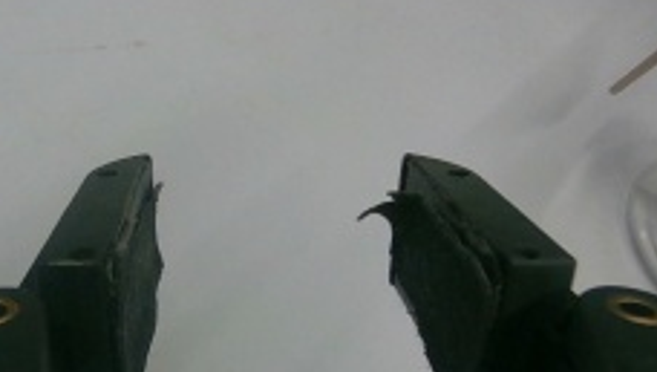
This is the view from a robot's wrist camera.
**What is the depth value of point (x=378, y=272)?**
0.205 metres

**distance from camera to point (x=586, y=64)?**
0.302 metres

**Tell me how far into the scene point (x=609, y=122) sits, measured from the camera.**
0.286 metres

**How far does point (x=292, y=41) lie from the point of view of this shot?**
0.250 metres

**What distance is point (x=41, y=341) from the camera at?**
0.065 metres

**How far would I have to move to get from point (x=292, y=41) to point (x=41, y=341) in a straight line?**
0.200 metres

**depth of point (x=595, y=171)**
0.266 metres

